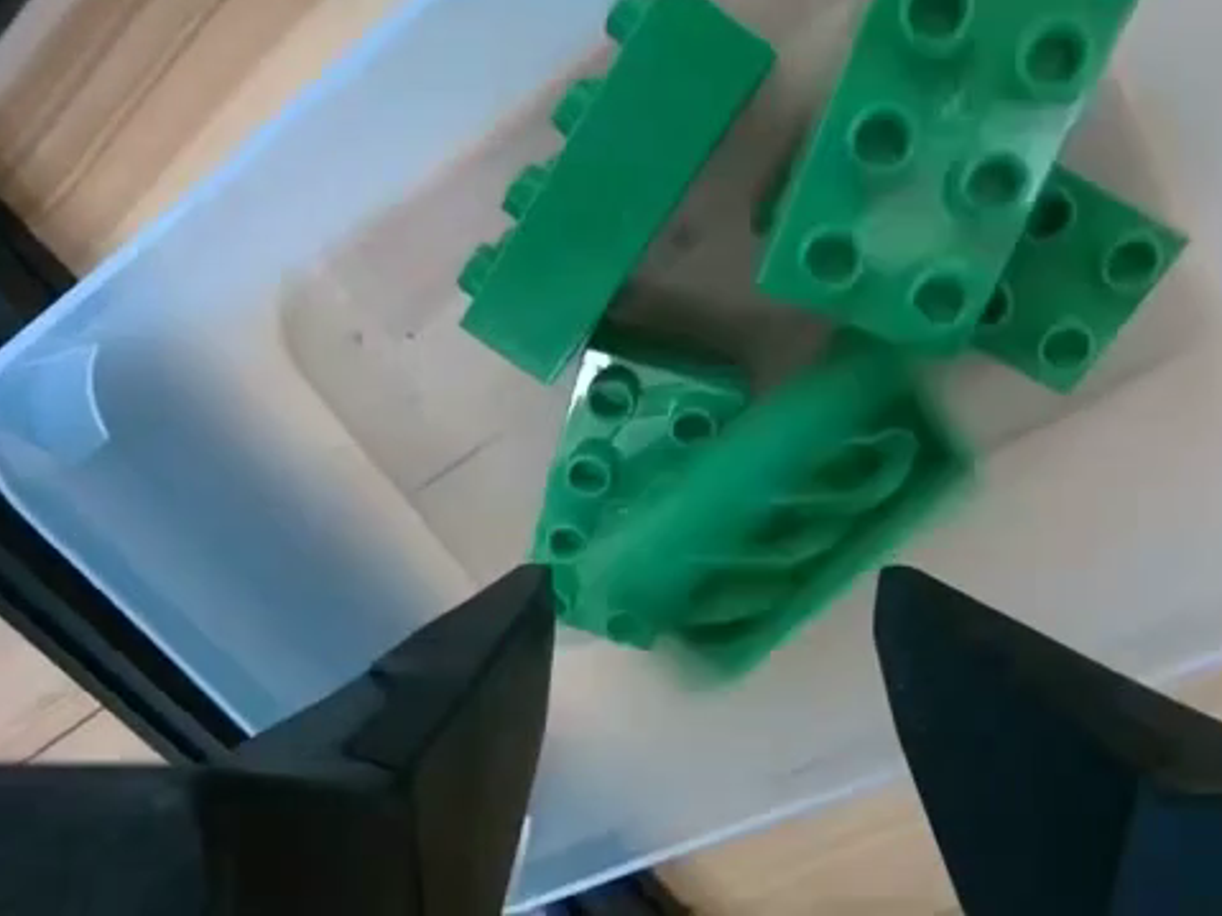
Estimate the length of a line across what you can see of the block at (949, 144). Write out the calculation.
Real size ≈ 2.9 cm
Opposite edges: (835, 88), (1036, 187)
Apparent size = √((1036 - 835)² + (187 - 88)²) = 224 px
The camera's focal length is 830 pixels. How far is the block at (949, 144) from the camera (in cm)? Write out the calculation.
Distance from the camera = focal length · real size / apparent size = 830 · 2.9 / 224 = 10.7 cm
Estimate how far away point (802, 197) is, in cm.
11.4
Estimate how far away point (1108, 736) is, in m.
0.064
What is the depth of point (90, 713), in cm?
24.0
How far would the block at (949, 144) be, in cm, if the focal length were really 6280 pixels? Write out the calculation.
Distance from the camera = focal length · real size / apparent size = 6280 · 2.9 / 224 = 81.3 cm
